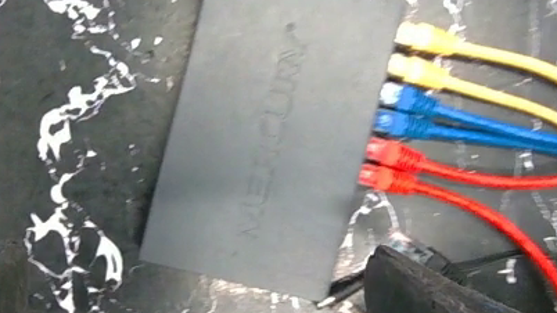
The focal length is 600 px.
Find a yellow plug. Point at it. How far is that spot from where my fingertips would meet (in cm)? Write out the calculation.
Where the fingertips would meet: at (194, 255), depth ≈ 14.9 cm
Yellow plug: at (424, 39), depth ≈ 30.7 cm
Forward = object depth - fingertip depth = 30.7 - 14.9 = 15.8 cm
Right of the fingertips ≈ 11.6 cm
Down from the fingertips ≈ -9.2 cm
Distance = √(forward² + right² + down²) = √(15.8² + 11.6² + (-9.2)²) = 21.7 cm
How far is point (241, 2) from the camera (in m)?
0.295
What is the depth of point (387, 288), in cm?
13.3
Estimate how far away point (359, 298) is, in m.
0.336
